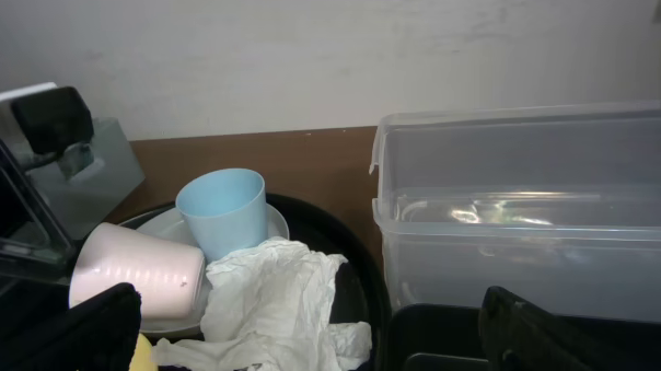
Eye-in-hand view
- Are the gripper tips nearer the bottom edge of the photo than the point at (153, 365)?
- No.
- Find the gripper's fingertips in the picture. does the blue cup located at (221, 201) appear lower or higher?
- In the picture, the blue cup located at (221, 201) appears higher than the gripper's fingertips.
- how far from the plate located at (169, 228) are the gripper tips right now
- My estimate: 354 millimetres.
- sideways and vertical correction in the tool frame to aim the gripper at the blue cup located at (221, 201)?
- Move the gripper 86 millimetres to the left and 99 millimetres down.
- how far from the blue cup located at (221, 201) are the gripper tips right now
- My estimate: 266 millimetres.
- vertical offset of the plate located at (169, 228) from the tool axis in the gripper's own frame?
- The up/down move of the end effector in its own frame that lines it up with the plate located at (169, 228) is 157 millimetres down.
